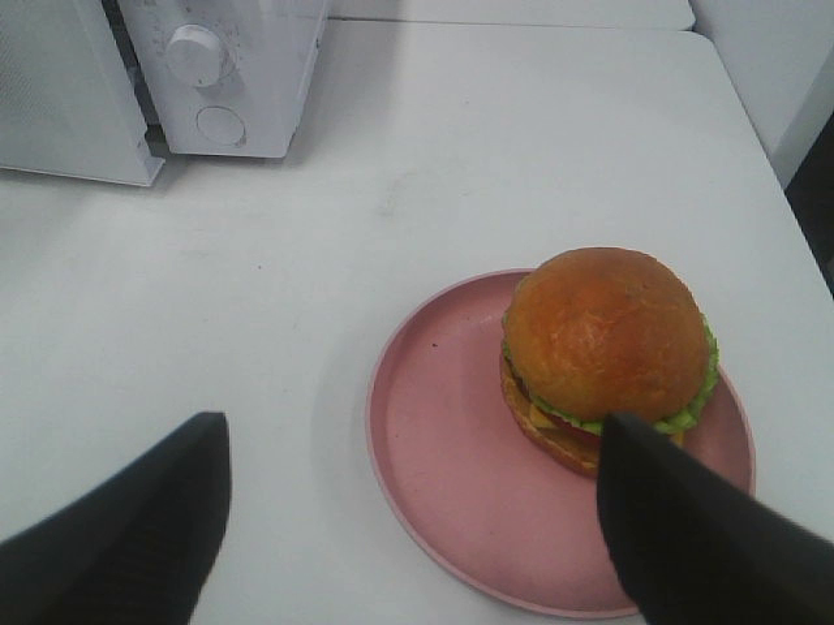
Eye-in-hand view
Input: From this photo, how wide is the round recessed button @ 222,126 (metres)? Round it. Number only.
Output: 0.04
